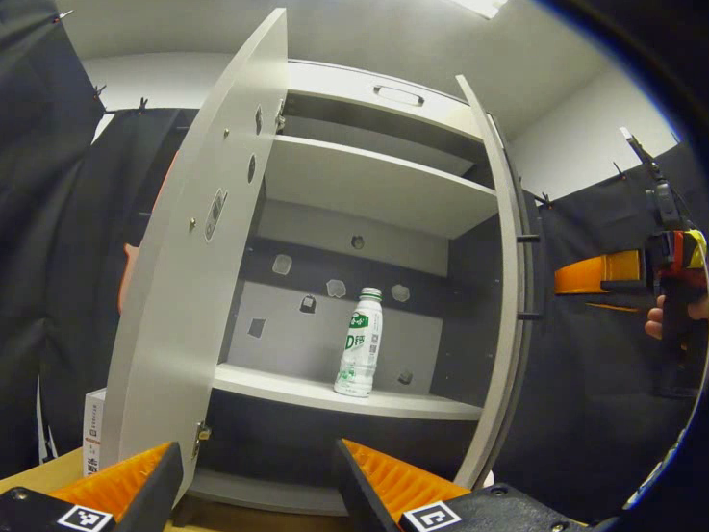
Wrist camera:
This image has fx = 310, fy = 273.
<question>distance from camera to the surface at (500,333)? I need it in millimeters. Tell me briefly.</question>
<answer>Somewhere near 407 millimeters.</answer>
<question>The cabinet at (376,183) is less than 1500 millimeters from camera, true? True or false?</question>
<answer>True.</answer>
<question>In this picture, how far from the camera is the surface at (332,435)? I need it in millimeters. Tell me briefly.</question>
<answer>It's roughly 582 millimeters from the lens.</answer>
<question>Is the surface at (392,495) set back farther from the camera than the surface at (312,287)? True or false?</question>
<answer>False.</answer>
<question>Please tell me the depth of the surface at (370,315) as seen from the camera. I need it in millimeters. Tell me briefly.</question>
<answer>496 millimeters, roughly.</answer>
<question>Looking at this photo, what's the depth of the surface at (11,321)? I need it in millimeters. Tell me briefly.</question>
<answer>It's roughly 372 millimeters from the lens.</answer>
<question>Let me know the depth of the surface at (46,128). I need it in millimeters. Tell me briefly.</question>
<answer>Around 439 millimeters.</answer>
